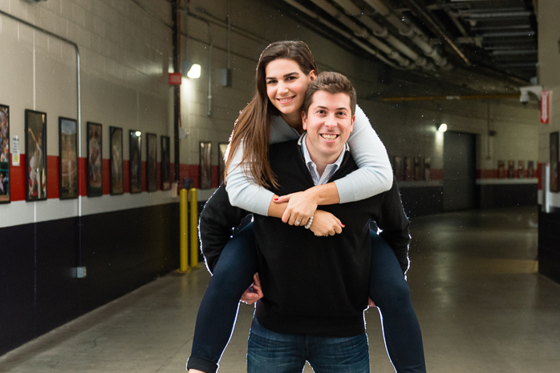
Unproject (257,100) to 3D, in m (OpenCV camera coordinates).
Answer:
(-0.06, -0.23, 2.04)

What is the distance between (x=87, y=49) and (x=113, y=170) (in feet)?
4.10

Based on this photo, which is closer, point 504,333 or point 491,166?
point 504,333

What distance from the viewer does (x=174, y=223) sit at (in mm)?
9632

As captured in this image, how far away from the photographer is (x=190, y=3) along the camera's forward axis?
9.63 m

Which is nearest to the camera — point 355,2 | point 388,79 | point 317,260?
point 317,260

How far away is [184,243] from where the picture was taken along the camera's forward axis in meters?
9.43

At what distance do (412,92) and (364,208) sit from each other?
18220 mm

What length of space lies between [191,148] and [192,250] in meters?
1.35

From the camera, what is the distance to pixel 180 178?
9726 millimetres

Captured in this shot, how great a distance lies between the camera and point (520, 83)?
20.4 meters

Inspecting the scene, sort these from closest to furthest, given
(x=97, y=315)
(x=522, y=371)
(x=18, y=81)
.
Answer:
(x=522, y=371) → (x=18, y=81) → (x=97, y=315)

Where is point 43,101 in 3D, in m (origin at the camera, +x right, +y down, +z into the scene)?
(-1.83, -0.65, 5.93)

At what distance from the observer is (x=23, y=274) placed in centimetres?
548

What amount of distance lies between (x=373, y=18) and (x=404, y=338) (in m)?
10.7

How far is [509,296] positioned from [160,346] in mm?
3735

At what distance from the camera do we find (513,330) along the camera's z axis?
5787 millimetres

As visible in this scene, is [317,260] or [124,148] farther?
[124,148]

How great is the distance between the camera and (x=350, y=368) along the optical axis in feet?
6.69

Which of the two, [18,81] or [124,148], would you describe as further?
[124,148]

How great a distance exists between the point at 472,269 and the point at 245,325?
4.14 meters

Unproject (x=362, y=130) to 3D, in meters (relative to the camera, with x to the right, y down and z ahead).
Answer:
(0.22, -0.15, 2.04)

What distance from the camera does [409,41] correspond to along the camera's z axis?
13530 mm
